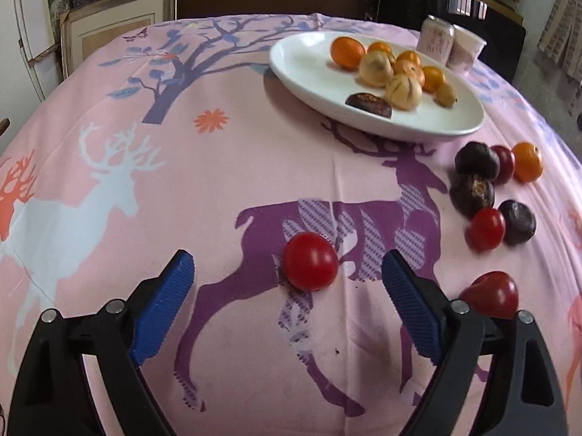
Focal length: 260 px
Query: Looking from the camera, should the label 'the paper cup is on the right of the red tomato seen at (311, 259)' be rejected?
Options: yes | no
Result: no
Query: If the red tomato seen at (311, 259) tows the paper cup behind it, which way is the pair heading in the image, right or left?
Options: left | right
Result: left
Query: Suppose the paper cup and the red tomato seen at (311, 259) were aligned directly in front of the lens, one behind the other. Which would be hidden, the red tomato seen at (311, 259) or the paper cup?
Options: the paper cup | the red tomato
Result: the paper cup
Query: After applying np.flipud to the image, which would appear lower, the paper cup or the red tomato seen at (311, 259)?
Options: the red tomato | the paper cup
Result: the paper cup
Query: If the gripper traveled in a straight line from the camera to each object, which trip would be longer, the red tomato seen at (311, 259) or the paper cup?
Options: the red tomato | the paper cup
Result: the paper cup
